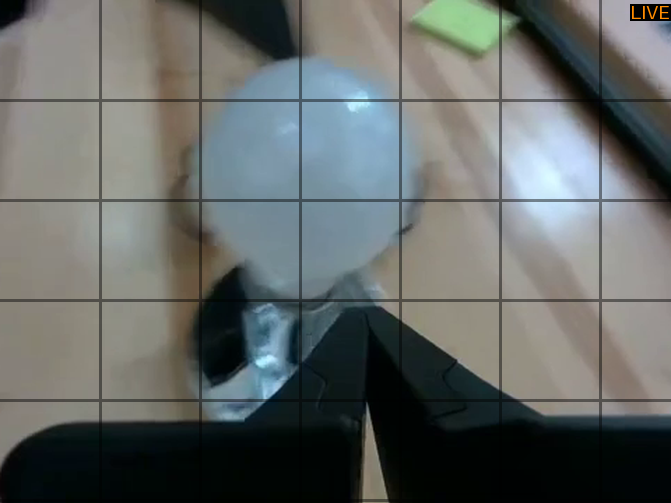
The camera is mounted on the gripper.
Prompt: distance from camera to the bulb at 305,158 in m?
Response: 0.113 meters

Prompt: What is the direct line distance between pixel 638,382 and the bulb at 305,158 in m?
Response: 0.229 meters

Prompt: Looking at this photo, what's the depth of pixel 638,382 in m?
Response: 0.240 meters

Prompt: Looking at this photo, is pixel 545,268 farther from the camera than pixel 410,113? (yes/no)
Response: no

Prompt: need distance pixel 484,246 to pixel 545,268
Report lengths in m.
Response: 0.039 meters

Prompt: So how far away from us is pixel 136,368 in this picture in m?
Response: 0.215 meters

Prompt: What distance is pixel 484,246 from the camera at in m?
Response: 0.280 meters

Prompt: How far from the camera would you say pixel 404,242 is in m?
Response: 0.276 meters

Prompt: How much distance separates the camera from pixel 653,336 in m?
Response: 0.257 meters

